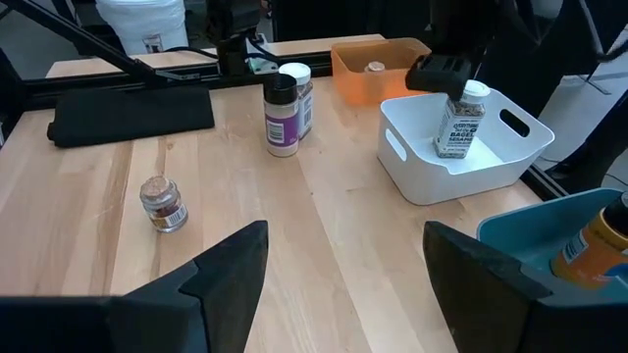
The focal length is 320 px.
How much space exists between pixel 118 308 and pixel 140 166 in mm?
468

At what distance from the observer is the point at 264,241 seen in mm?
98

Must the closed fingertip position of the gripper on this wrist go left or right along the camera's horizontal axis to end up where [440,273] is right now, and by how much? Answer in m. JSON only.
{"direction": "right", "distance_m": 0.025}

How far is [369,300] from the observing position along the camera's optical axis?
0.323 meters

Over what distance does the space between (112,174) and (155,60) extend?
34.0 centimetres

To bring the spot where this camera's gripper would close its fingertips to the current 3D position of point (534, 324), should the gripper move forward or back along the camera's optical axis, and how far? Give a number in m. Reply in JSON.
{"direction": "back", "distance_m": 0.051}

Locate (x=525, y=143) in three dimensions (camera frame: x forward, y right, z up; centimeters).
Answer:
(43.1, 28.5, 4.7)

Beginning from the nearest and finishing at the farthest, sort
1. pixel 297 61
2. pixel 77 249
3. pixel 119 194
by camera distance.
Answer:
pixel 77 249 < pixel 119 194 < pixel 297 61

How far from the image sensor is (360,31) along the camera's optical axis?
4.241ft

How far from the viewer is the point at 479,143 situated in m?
0.503

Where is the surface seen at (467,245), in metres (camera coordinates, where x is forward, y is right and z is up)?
(0.083, 0.039, -0.018)

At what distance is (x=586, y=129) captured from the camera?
199.0 cm

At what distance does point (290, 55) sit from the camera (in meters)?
0.676

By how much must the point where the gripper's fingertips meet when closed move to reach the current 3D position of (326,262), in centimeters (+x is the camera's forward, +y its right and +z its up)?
(24.3, 0.0, -7.5)

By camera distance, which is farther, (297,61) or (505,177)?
(297,61)

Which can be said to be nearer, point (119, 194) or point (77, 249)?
point (77, 249)

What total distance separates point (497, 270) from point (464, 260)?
1.1 centimetres

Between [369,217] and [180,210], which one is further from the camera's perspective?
[369,217]

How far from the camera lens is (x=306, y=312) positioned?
313 millimetres

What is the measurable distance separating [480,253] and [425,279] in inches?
11.38

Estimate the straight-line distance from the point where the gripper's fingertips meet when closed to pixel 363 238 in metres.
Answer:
0.275

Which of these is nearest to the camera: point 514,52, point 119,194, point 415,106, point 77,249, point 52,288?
point 52,288

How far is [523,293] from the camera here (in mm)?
60

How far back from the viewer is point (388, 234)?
1.248 ft

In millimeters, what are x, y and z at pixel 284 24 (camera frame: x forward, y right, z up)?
(1313, -136, 638)

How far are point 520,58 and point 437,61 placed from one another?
1.519 meters

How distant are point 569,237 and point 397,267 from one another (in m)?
0.209
